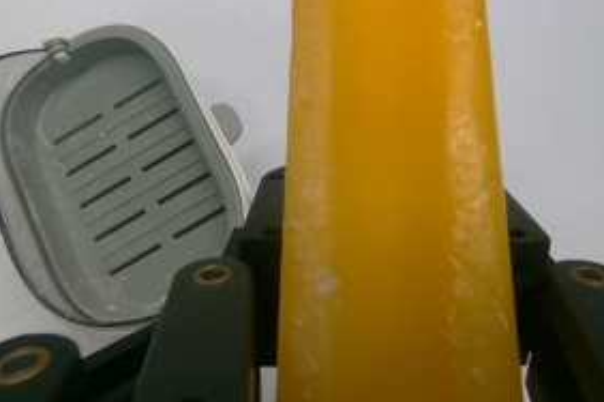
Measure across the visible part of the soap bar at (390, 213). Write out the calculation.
Real span ~ 3.7 cm
Edge pixels: (283, 213), (506, 213)
Apparent span = 506 - 283 = 223 px
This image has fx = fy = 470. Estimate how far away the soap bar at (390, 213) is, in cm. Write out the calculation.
Distance from the camera = focal length * real span / apparent span = 470 * 3.7 / 223 = 7.8 cm
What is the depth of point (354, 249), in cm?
7.4
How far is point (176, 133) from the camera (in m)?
0.195
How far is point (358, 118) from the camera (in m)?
0.079
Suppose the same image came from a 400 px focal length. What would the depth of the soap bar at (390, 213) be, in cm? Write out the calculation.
Distance from the camera = focal length * real span / apparent span = 400 * 3.7 / 223 = 6.6 cm
